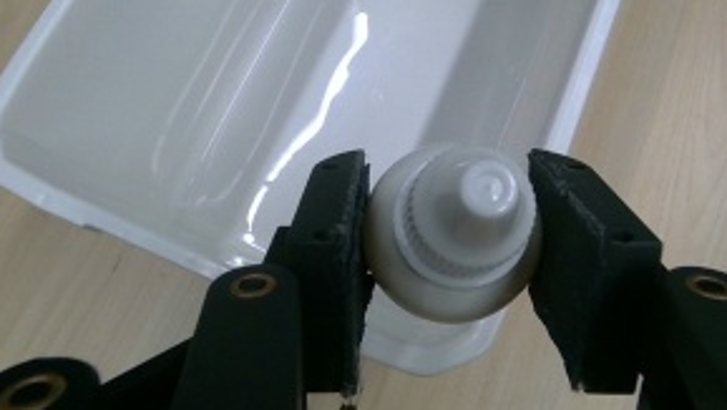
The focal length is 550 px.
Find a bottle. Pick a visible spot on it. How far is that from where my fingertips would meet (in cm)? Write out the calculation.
Where the fingertips would meet: at (446, 195), depth ≈ 11.4 cm
Bottle: at (451, 235), depth ≈ 8.1 cm
Forward = object depth − fingertip depth = 8.1 − 11.4 = -3.3 cm
Right of the fingertips ≈ -0.2 cm
Down from the fingertips ≈ 0.4 cm
Straight-line distance = √(forward² + right² + down²) = √((-3.3)² + (-0.2)² + 0.4²) = 3.3 cm
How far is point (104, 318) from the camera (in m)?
0.282
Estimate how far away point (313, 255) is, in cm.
7.5
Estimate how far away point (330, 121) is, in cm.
30.9
